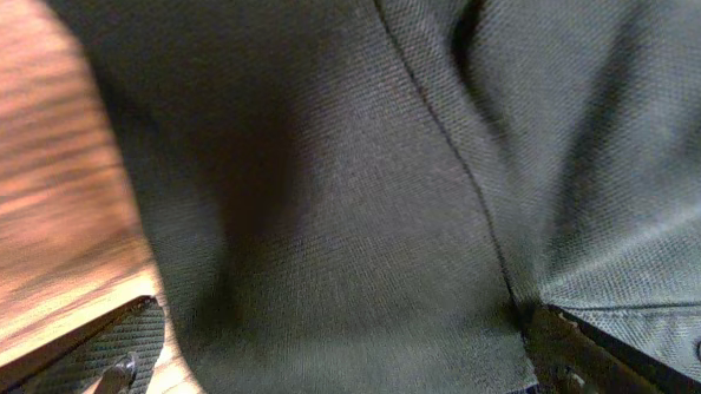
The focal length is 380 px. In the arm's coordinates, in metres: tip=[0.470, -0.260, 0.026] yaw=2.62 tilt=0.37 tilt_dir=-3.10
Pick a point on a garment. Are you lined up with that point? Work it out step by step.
Garment: pixel (423, 140)
Spot straight below the gripper: (334, 296)
Gap right in the image ≈ 0.024 m
Gap up in the image ≈ 0.042 m
Image right, in the arm's axes = (cos(yaw), sin(yaw)) = (cos(2.62), sin(2.62)) = (-0.867, 0.498)
Image up, in the arm's axes = (-sin(yaw), cos(yaw)) = (-0.498, -0.867)
Move = gap right × image right + gap up × image up = 0.024 × (-0.867, 0.498) + 0.042 × (-0.498, -0.867) = (-0.042, -0.024) m
Goal = tip + move = (0.470, -0.260) + (-0.042, -0.024) = (0.428, -0.284) m
Length of the move = √((-0.042)² + (-0.024)²) = 0.048 m
Lined up (within 0.02 m)? 0.048 ≥ 0.02, so no
